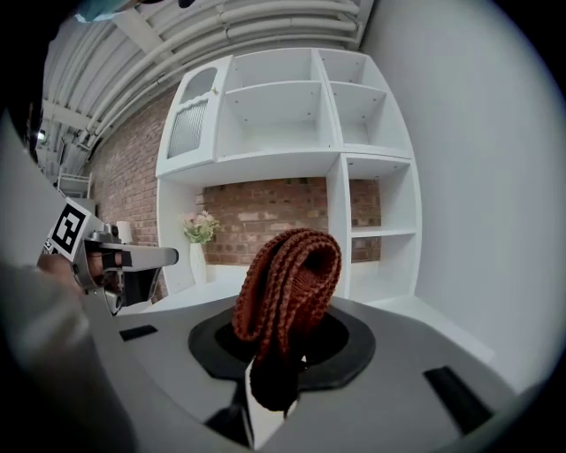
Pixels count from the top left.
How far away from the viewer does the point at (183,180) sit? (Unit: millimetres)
513 millimetres

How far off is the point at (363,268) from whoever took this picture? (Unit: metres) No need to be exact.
0.61 metres

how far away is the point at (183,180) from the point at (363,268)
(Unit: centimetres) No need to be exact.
97 centimetres

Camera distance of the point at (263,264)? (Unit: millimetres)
70 millimetres

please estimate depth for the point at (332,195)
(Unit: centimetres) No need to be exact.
50 centimetres

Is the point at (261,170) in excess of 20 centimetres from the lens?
yep

